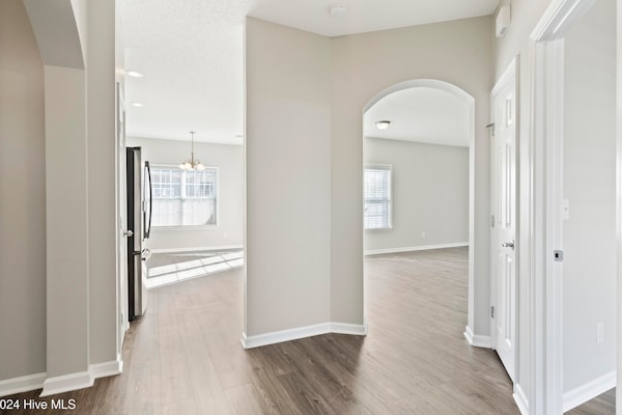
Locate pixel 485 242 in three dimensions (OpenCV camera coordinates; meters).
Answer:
(1.46, 0.29, 2.76)

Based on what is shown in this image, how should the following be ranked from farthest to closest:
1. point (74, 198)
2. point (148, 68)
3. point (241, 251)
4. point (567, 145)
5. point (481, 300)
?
point (241, 251)
point (148, 68)
point (481, 300)
point (74, 198)
point (567, 145)

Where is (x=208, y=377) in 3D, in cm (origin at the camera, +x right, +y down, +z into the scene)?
(-72, 119, 234)

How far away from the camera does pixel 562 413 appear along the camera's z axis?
1.81 m

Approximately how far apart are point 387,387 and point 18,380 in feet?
7.91

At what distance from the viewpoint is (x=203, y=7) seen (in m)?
2.63

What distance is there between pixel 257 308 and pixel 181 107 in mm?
4054

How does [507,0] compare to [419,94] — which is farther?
[419,94]

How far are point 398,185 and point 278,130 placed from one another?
593 centimetres

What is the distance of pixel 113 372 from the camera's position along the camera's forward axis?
2373mm

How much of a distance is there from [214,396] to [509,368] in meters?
2.01

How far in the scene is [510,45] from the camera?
2231mm

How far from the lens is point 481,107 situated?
2.75m

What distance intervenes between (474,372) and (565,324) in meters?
0.74

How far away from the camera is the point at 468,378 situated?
2.30 metres

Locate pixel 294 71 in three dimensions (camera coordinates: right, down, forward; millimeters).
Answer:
(-145, -1236, 2978)

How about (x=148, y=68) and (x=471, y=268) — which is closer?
(x=471, y=268)

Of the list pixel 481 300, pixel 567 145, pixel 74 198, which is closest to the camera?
pixel 567 145

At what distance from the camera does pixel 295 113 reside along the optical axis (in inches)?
117

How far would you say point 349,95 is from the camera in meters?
3.09

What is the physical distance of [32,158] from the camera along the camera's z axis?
2.19m

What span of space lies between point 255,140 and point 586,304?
8.49 feet

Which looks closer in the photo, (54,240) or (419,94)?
(54,240)
